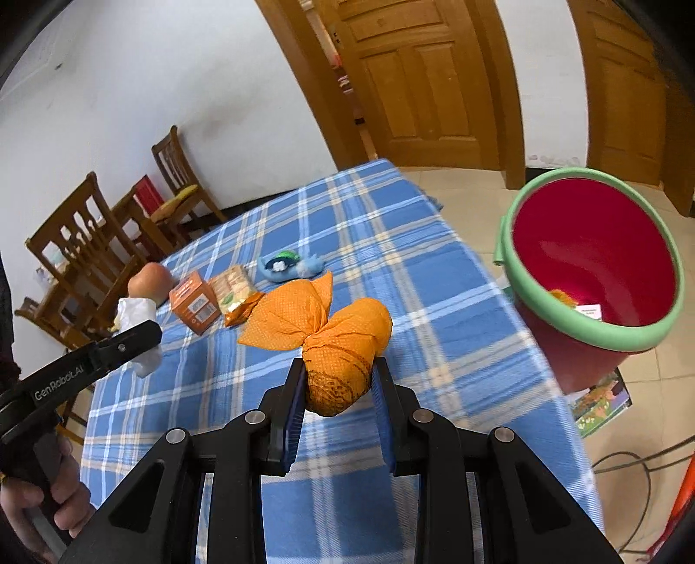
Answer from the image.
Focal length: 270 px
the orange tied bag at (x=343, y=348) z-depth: 11 centimetres
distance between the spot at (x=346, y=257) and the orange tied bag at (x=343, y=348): 16 centimetres
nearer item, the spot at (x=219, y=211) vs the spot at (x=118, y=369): The spot at (x=118, y=369)
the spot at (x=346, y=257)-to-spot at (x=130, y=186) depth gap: 163 centimetres
